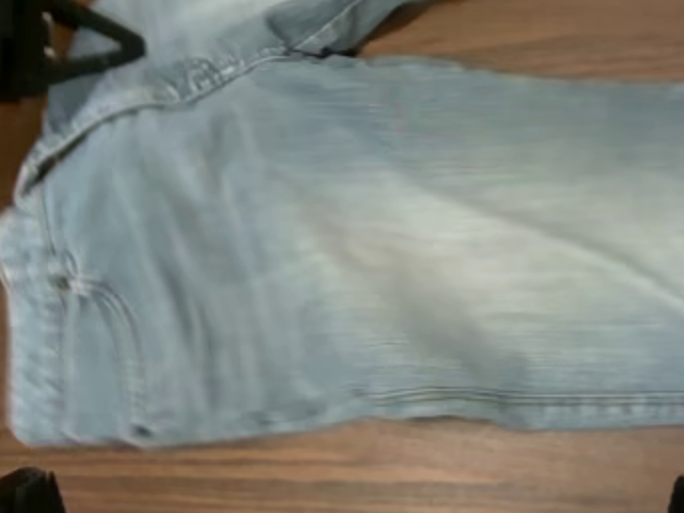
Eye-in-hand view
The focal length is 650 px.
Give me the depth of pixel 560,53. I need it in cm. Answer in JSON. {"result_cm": 41.7}
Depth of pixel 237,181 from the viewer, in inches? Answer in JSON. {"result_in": 16.9}
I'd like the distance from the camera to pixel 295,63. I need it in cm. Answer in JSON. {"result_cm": 44.3}
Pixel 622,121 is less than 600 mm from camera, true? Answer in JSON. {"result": true}
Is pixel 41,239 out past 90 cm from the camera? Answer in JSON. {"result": false}
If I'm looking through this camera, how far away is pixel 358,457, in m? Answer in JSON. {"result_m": 0.393}
